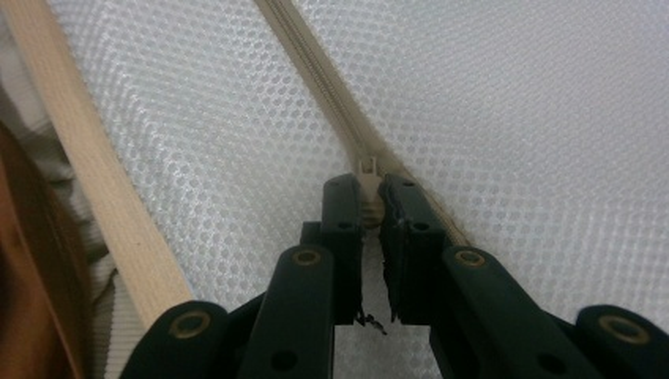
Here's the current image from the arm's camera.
The range from the camera to the small beige zipper slider at column 368, row 198 is 0.106 meters.
The camera is separated from the point at column 437, row 155 by 0.127 meters.
Of the two, the point at column 458, row 120 and the point at column 180, row 201, the farther is the point at column 458, row 120.
Taking the point at column 338, row 157 as the reference, the point at column 589, row 56 is farther away by 0.043 meters.
The distance between the camera and the point at column 590, row 294 comes out to 0.115 meters.
